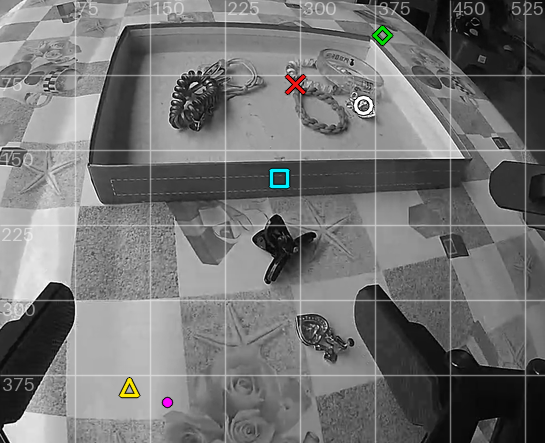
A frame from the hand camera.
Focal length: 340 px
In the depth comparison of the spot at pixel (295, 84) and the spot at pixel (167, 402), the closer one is the spot at pixel (167, 402).
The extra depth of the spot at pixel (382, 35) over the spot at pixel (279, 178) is 24 centimeters.
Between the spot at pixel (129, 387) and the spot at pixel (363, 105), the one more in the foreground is the spot at pixel (129, 387).
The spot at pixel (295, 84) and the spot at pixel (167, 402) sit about 29 centimeters from each other.
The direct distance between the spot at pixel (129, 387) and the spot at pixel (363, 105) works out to 29 centimeters.
